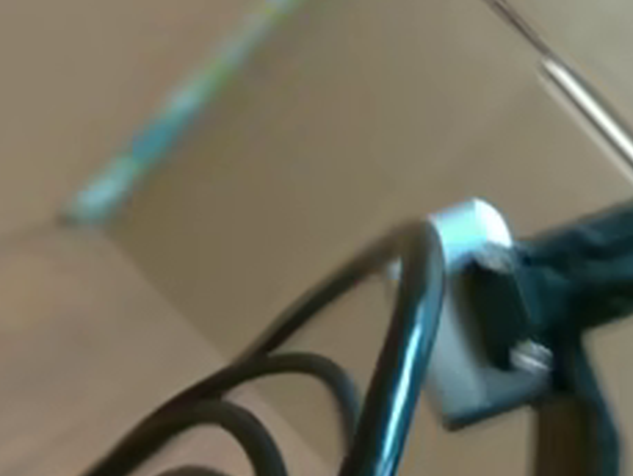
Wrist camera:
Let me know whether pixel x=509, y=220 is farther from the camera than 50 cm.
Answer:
yes
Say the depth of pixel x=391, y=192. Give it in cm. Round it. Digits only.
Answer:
90
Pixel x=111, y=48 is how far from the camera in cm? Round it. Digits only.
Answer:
67
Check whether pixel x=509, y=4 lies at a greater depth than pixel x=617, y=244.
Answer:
yes
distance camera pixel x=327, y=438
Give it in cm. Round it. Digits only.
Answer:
95
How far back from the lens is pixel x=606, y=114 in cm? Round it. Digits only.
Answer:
85
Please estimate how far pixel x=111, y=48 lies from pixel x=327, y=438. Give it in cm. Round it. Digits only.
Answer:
47
